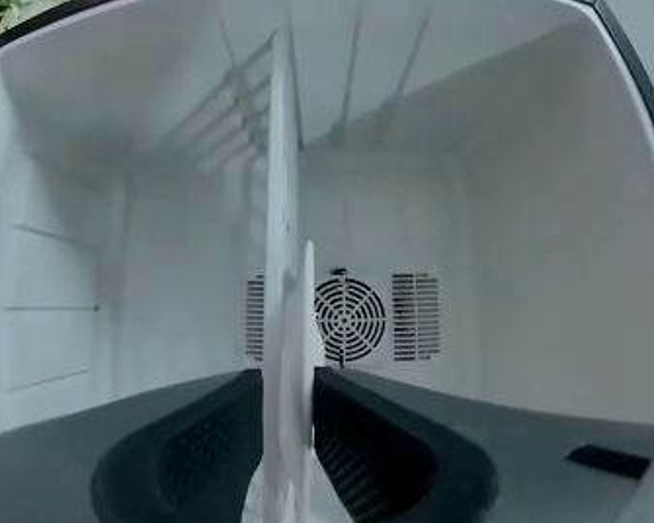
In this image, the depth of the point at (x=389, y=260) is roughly 28.7 cm.
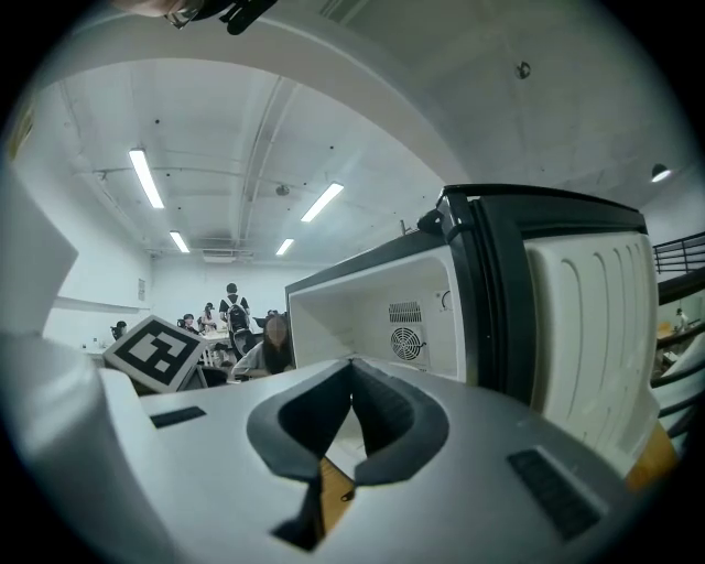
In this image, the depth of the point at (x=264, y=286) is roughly 491.7 cm.
